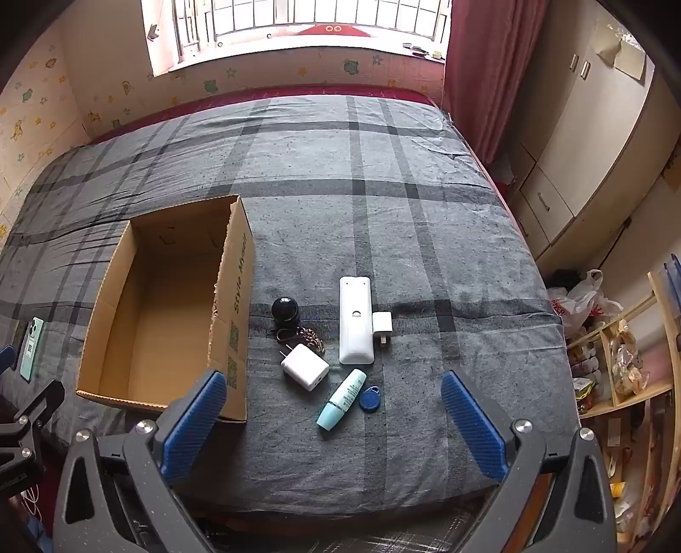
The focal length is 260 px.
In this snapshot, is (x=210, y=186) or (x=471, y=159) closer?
(x=210, y=186)

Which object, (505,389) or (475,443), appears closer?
(475,443)

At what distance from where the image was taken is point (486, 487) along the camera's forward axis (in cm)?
24.9

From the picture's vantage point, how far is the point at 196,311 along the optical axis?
0.377 m

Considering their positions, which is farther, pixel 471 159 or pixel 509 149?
pixel 509 149

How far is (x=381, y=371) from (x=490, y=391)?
17.0cm

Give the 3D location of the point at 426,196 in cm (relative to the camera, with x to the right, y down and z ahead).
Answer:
(19.7, -21.4, 52.1)

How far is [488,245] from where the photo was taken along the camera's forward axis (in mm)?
452

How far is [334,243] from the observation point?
1.468 ft

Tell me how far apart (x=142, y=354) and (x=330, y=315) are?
0.319m

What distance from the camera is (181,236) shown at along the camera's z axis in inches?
15.41

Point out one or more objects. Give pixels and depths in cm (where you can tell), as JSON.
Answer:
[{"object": "bed", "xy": [383, 213], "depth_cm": 48.9}, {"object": "tube", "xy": [342, 399], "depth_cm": 30.5}, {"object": "remote", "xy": [356, 323], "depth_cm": 36.3}, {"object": "curtain", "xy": [480, 64]}, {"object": "tag", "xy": [369, 400], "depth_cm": 31.9}]

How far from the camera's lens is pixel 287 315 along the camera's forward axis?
352mm

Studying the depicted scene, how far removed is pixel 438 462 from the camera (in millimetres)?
274

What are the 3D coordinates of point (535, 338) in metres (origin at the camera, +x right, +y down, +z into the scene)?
(0.341, 0.074, 0.348)

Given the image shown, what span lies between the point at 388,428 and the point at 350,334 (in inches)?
5.40

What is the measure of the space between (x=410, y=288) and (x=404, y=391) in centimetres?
16.1

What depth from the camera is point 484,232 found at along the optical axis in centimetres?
46.9
